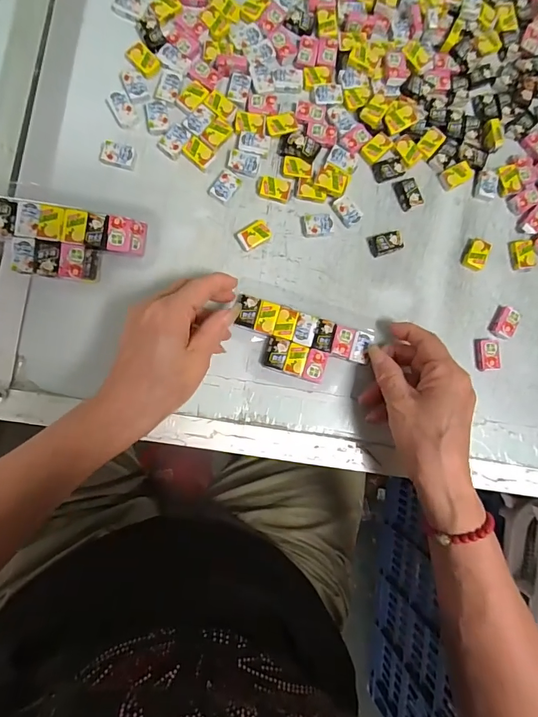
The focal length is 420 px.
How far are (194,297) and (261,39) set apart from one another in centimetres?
25.4

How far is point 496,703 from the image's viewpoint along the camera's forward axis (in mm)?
265

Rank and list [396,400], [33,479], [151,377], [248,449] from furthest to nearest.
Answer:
[248,449], [396,400], [151,377], [33,479]

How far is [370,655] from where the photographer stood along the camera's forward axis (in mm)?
999

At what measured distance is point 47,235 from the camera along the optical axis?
311 mm

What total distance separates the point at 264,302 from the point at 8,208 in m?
0.203

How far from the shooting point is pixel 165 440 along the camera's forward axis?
33.6 centimetres

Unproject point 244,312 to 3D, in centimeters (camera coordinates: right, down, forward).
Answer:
(-2.0, -3.8, 34.1)

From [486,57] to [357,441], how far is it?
370 millimetres

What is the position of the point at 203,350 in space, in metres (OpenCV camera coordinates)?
(-0.046, -0.005, 0.291)

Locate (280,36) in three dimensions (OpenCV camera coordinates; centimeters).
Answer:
(1.0, -28.2, 36.5)

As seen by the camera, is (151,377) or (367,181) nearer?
(151,377)

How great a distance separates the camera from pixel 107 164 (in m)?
0.345

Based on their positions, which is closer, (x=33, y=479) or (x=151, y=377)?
(x=33, y=479)

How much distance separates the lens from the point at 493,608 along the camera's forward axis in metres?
0.269

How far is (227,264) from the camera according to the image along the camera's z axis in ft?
1.152

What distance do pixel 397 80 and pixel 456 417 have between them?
298mm

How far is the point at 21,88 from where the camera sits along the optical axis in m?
0.346

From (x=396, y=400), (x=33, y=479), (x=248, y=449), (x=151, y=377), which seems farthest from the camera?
(x=248, y=449)

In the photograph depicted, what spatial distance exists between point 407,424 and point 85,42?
1.338ft

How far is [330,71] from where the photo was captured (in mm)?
367

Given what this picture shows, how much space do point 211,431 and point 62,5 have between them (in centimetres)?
38.3
